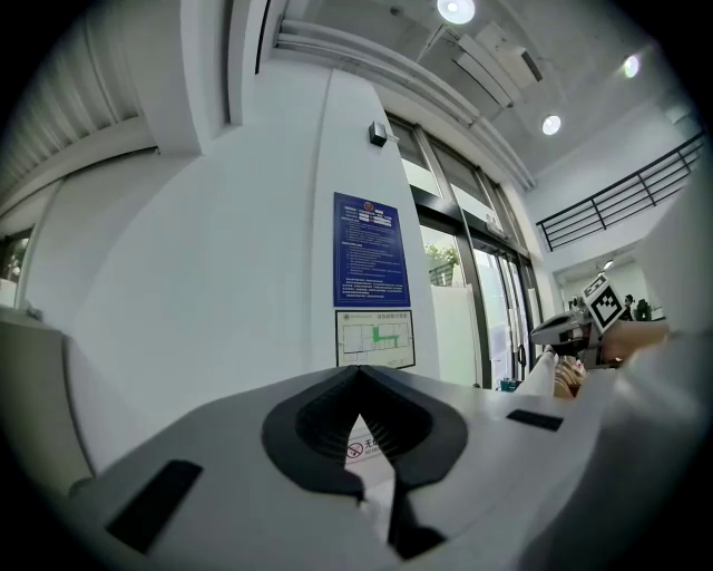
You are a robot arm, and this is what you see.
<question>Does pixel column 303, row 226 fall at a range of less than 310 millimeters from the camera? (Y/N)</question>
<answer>N.</answer>
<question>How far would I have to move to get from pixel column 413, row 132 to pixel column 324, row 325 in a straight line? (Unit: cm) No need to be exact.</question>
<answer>That's roughly 307 centimeters.</answer>
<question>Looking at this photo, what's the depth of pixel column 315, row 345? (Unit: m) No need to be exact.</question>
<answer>0.46 meters, roughly.</answer>
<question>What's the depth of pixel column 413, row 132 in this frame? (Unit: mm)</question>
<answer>I'd say 2005 millimeters.</answer>
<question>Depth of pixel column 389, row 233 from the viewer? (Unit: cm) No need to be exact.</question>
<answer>Estimated at 67 centimeters.</answer>
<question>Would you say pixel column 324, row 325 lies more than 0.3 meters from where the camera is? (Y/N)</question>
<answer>Y.</answer>
